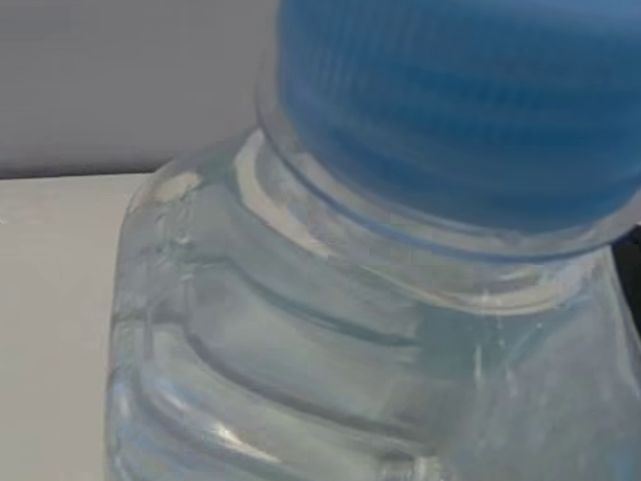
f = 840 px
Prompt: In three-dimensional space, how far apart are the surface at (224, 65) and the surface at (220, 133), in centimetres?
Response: My estimate is 3 centimetres.

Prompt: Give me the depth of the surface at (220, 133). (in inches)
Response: 12 inches or so.

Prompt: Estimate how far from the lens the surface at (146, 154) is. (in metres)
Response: The camera is 0.29 metres from the surface at (146, 154).

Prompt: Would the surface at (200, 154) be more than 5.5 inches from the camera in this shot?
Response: Yes

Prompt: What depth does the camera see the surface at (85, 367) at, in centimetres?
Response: Depth: 24 centimetres.

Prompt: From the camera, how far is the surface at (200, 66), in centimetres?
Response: It's 27 centimetres away.

